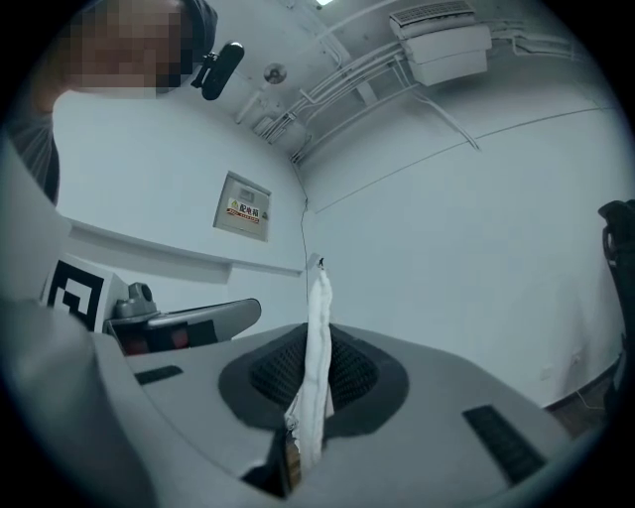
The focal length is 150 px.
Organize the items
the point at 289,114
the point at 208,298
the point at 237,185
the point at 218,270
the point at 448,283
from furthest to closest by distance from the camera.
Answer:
the point at 289,114 → the point at 237,185 → the point at 218,270 → the point at 208,298 → the point at 448,283

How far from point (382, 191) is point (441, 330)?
106.2 cm

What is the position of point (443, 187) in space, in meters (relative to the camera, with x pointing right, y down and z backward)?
(0.861, -0.454, -0.809)

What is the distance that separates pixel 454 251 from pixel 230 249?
1.408 metres

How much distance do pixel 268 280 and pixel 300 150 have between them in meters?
1.577

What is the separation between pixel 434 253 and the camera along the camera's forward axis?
803 mm

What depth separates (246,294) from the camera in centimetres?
95.1

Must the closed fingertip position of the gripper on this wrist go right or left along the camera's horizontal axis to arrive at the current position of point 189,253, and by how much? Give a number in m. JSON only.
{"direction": "left", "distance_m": 0.762}

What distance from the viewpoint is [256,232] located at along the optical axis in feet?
3.690

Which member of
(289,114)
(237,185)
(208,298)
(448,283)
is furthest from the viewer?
(289,114)

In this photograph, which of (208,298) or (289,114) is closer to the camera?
(208,298)

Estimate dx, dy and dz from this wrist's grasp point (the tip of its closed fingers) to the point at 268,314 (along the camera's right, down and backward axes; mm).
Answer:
(-360, 399, -923)

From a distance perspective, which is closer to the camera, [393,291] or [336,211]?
[393,291]

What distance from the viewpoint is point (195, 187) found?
0.786 meters

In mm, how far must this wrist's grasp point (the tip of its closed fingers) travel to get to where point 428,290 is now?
979

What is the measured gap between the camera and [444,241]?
771 millimetres

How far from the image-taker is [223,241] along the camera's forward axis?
2.867 ft

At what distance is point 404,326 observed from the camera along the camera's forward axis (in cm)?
82.5

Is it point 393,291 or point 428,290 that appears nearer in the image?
point 428,290

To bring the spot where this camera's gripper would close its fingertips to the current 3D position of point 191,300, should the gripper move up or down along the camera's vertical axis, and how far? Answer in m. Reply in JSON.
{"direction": "down", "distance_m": 0.241}

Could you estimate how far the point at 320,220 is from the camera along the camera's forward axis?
4.806 feet

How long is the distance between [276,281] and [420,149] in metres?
1.596

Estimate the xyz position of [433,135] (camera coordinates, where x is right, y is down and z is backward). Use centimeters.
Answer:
(94.7, -96.8, -86.2)

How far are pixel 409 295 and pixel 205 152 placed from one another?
1.792 metres

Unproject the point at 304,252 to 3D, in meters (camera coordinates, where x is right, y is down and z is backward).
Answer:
(-0.136, -0.002, -1.436)

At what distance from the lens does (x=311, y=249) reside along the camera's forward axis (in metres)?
1.436

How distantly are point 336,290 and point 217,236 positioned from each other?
960mm
